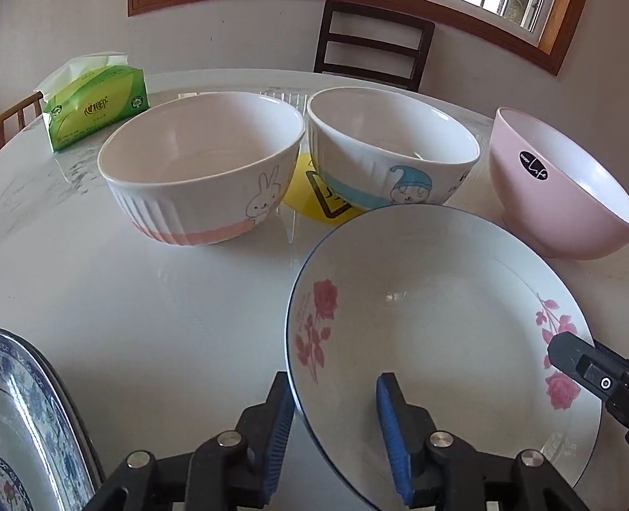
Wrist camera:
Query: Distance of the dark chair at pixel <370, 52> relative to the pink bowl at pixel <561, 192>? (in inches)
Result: 36.3 in
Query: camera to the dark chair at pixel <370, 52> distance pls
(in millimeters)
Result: 822 mm
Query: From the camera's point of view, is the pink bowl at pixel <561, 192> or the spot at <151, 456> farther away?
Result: the pink bowl at pixel <561, 192>
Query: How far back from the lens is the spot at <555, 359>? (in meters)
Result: 0.110 m
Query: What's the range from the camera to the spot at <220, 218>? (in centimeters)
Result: 13.4 cm
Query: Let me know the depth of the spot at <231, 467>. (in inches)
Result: 2.5 in
